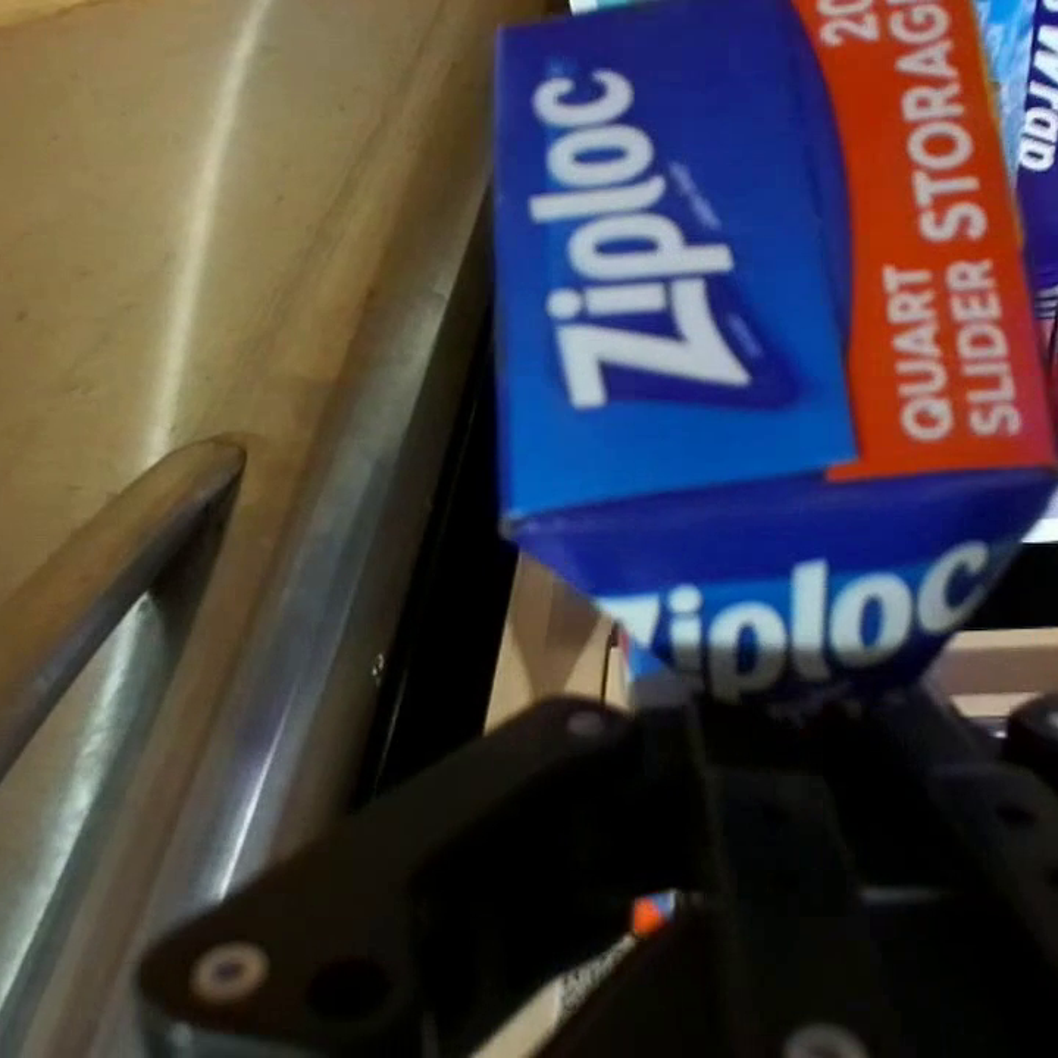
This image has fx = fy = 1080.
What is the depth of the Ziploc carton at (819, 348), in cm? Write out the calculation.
Real span ≈ 4.8 cm
Edge pixels: (499, 353), (1035, 345)
Span in pixels = √((1035 - 499)² + (353 - 345)²) = 536 px
Distance = focal length × real span / span in pixels = 1080 × 4.8 / 536 = 9.7 cm
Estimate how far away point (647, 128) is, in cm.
10.6
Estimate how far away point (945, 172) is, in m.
0.10
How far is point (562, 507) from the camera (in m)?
0.09
